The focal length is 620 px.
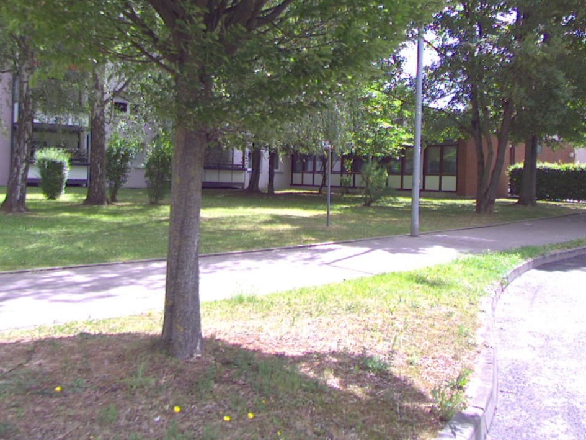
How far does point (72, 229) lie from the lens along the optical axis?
1198 cm

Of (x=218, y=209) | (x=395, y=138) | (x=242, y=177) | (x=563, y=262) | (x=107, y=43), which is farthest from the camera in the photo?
(x=242, y=177)

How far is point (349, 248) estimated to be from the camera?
11.6 m

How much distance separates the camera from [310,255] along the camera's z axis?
1034 centimetres

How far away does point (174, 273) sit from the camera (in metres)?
8.31

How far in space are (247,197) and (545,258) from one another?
1637 centimetres

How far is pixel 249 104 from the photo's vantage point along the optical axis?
362 cm

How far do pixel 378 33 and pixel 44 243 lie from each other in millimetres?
8179

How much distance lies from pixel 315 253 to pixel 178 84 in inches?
283

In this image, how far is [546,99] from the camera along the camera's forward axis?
1664 centimetres

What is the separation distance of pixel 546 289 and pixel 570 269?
7.40 ft

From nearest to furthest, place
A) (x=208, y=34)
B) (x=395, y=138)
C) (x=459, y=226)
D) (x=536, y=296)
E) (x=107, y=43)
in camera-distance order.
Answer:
(x=208, y=34) → (x=107, y=43) → (x=536, y=296) → (x=459, y=226) → (x=395, y=138)

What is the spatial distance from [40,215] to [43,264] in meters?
7.16

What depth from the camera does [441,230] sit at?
14948mm

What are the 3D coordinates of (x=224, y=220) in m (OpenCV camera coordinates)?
(-1.75, 0.00, 15.55)

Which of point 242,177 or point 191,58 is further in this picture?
point 242,177

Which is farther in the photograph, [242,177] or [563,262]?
[242,177]

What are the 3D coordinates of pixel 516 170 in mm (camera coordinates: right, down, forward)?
(11089, -2447, 32262)

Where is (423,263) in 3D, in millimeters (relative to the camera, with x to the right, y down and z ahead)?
(2016, 637, 9990)

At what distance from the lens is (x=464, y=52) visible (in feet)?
54.5

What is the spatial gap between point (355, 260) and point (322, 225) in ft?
16.4

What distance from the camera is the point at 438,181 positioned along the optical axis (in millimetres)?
32883

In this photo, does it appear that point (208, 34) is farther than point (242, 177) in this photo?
No
